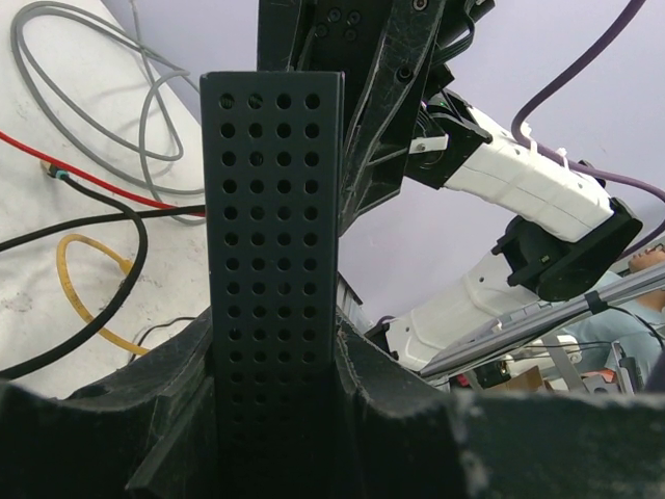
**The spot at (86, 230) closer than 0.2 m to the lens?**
no

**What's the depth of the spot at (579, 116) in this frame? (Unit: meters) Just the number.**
0.815

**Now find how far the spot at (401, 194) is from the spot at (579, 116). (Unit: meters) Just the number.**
0.327

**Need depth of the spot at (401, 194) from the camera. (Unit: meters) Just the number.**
0.855

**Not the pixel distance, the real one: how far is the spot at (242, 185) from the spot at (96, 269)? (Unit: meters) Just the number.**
0.426

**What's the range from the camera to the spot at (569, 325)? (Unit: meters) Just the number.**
0.940

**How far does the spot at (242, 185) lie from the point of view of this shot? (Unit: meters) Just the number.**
0.083

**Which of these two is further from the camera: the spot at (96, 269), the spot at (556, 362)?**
spot at (556, 362)

